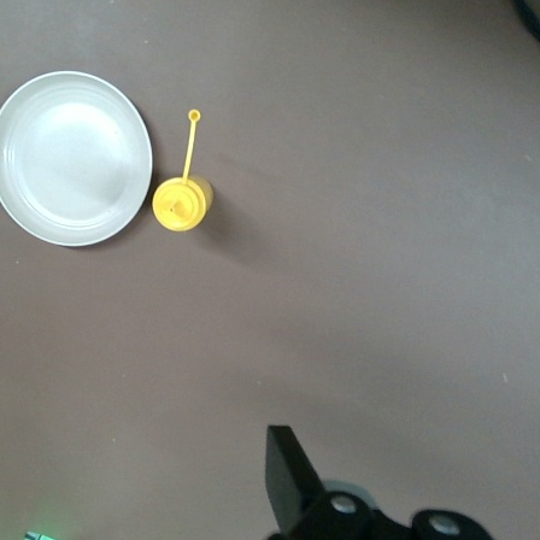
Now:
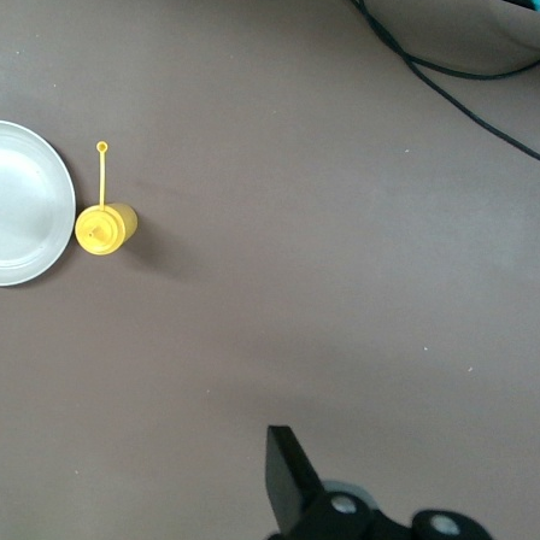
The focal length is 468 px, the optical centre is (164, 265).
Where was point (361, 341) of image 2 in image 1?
[432, 358]
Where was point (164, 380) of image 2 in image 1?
[215, 364]
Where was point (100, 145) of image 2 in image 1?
[192, 113]
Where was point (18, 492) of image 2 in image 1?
[54, 448]
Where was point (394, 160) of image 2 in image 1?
[510, 167]
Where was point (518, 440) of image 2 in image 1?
out of view
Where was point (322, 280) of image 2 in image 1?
[402, 287]
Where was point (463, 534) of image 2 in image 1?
on the gripper
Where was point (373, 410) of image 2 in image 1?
[432, 431]
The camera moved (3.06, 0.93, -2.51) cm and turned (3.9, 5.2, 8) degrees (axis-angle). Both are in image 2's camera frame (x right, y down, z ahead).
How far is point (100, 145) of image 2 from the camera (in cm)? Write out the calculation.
In image 1: (192, 113)
Lens distortion: small
With the camera's turn undone = (192, 113) rotated by (-3.9, -5.2, -8) degrees = (131, 148)
Parallax in x = 131 - 100 = 31 px
Pixels from centre = 131 - 164 = -33 px
Depth = (focal length * move right - pixels from centre * move ahead) / parallax = (468 * 3.06 - (-33) * (-2.51)) / 31 = (1432.08 - 82.83) / 31 = 1349.25 / 31 = 43.5 cm
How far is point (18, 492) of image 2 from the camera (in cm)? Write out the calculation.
In image 1: (54, 448)
Lens distortion: small
With the camera's turn undone = (54, 448) rotated by (-3.9, -5.2, -8) degrees = (35, 508)
Parallax in x = 35 - 18 = 17 px
Pixels from centre = 35 - 164 = -129 px
Depth = (focal length * move right - pixels from centre * move ahead) / parallax = (468 * 3.06 - (-129) * (-2.51)) / 17 = (1432.08 - 323.79) / 17 = 1108.29 / 17 = 65.2 cm
